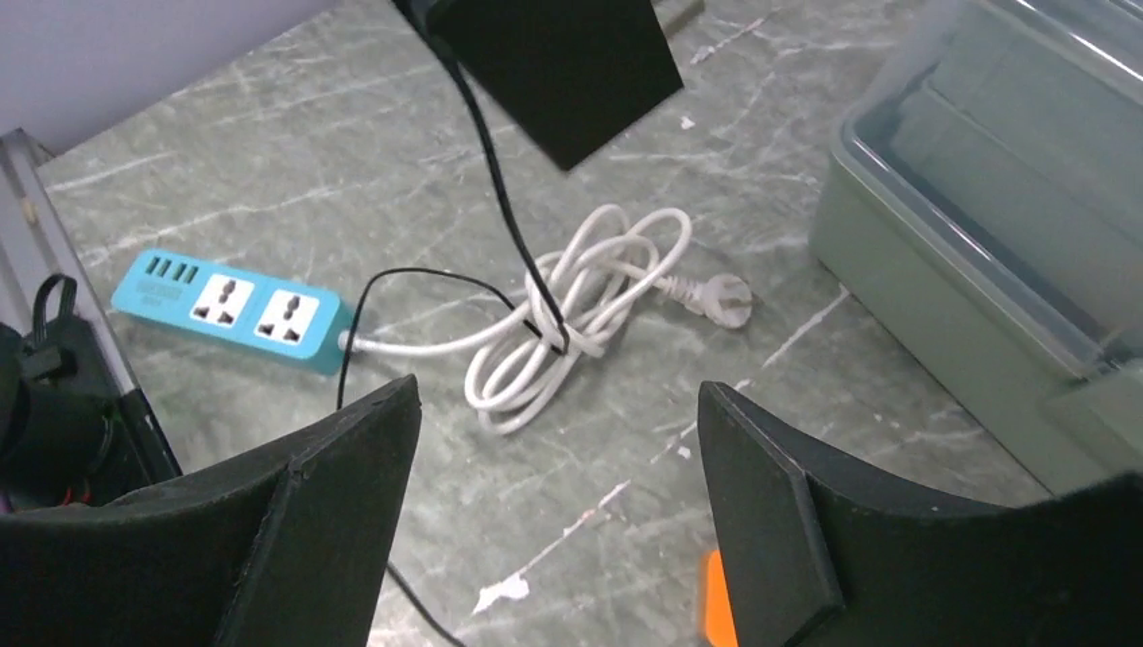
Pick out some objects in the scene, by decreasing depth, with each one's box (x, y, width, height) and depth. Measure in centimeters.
- blue power strip: [112, 249, 240, 126], 37.4 cm
- green plastic storage box: [810, 0, 333, 492], 27.6 cm

